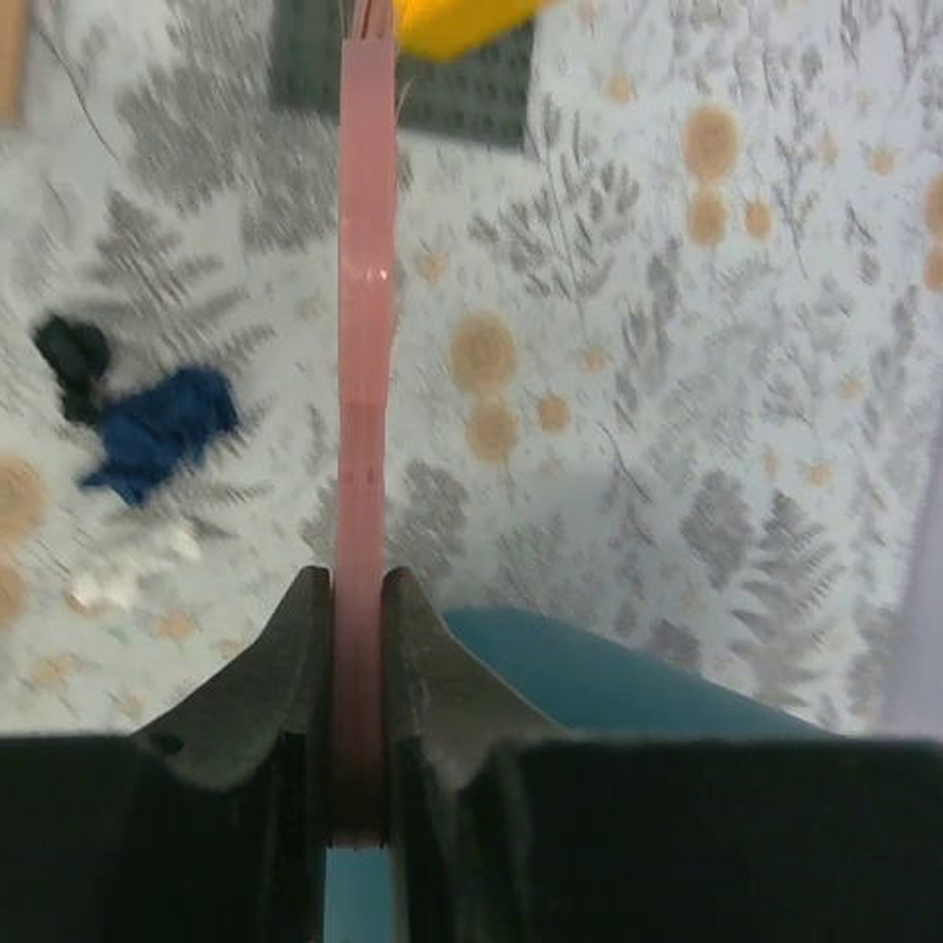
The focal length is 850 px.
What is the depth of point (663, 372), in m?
0.48
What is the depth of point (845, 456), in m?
0.55
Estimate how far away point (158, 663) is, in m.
0.39
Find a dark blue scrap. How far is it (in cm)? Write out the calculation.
Pixel: (166, 421)
Edge pixels: (83, 486), (227, 377)
Span in the image = √((227 − 83)² + (486 − 377)²) = 181 px
Actual span ≈ 7.8 cm
Depth = focal length × actual span ÷ span in the image = 850 × 7.8 ÷ 181 = 36.6 cm
